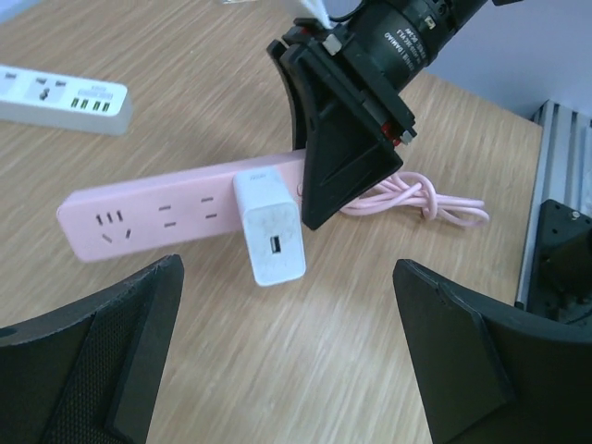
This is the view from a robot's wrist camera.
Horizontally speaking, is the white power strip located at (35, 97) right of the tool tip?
nope
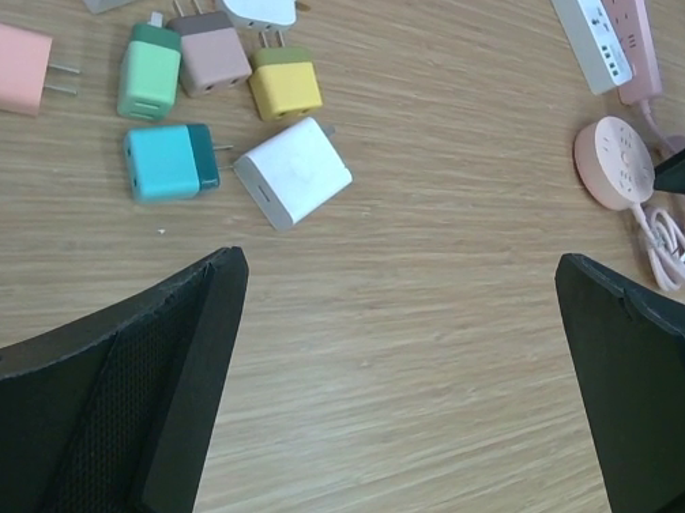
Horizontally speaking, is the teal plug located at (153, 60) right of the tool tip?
nope
